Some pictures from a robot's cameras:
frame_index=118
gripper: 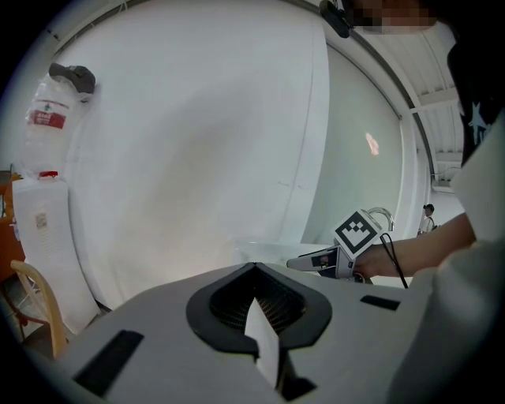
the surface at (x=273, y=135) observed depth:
0.337 m
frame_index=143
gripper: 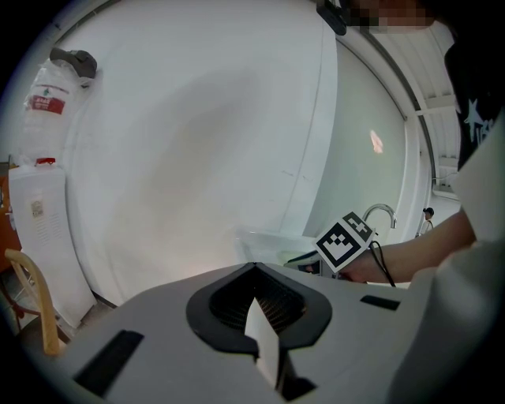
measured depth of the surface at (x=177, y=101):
0.244 m
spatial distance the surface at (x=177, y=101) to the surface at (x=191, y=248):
0.442 m
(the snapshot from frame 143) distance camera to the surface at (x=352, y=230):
0.148 m
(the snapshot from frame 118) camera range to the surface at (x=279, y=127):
0.337 m
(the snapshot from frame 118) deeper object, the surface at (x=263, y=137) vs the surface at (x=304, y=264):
The surface at (x=263, y=137)
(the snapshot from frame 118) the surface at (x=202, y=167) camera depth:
0.311 m
